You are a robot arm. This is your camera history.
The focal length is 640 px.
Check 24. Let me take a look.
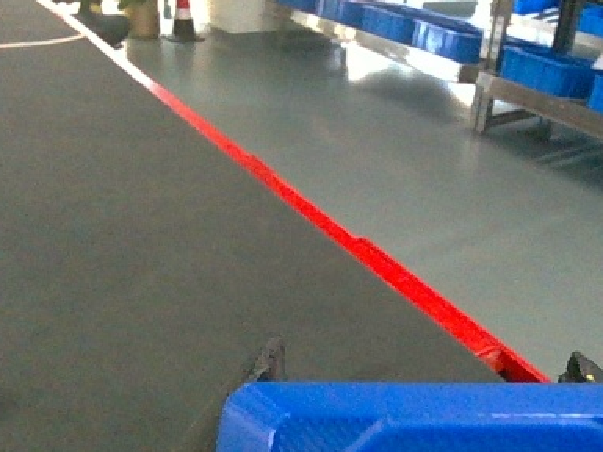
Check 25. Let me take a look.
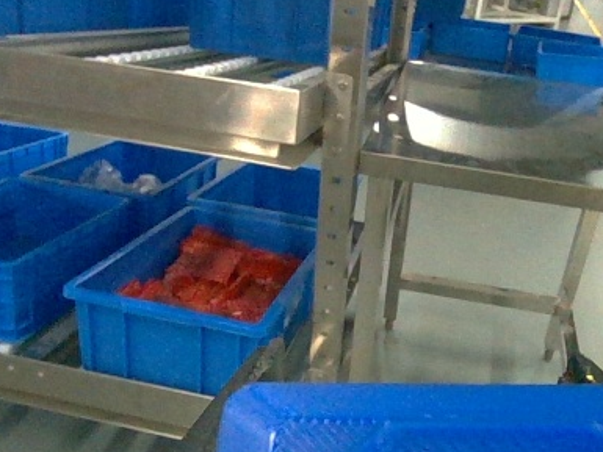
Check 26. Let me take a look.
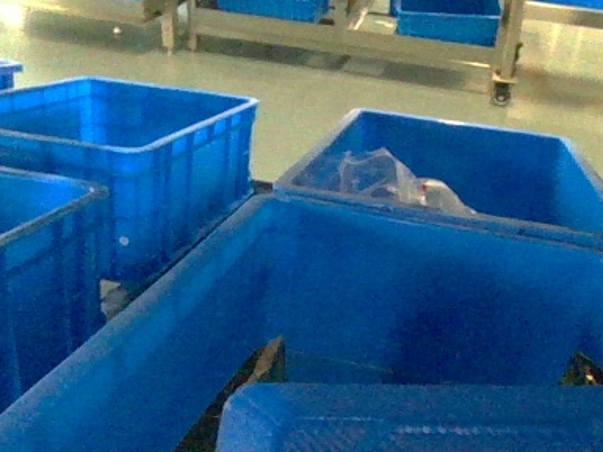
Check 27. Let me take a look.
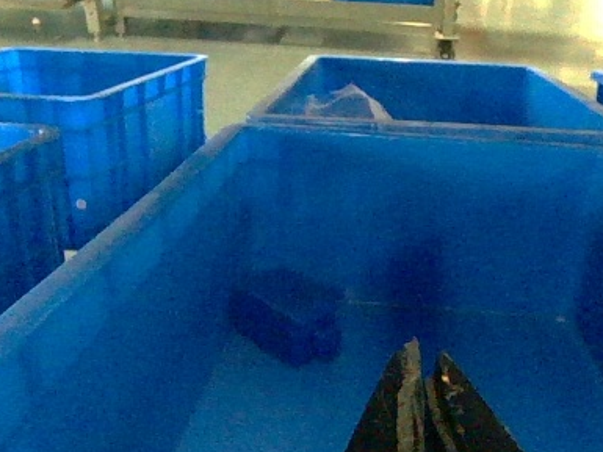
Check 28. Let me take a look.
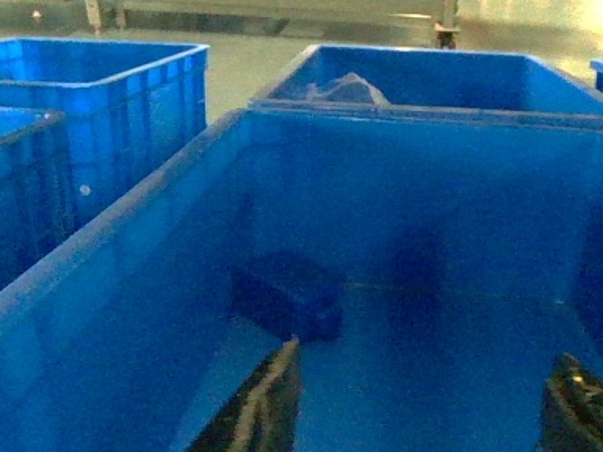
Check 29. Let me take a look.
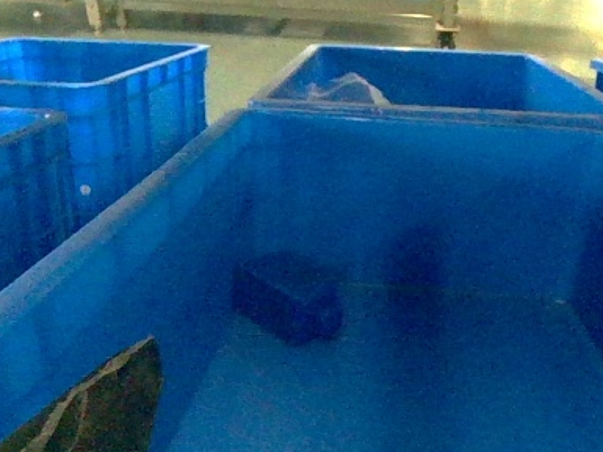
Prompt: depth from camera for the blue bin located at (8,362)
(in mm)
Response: approximately 213 millimetres

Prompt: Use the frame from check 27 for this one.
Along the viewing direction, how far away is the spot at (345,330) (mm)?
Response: approximately 518 millimetres

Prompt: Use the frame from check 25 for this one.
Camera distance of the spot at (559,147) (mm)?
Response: approximately 1031 millimetres

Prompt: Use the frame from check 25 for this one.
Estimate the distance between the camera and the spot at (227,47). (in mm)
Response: approximately 1293 millimetres

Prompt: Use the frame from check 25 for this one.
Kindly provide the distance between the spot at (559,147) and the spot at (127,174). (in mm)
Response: approximately 1396 millimetres

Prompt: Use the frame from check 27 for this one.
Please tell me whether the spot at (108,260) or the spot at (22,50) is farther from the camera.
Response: the spot at (22,50)

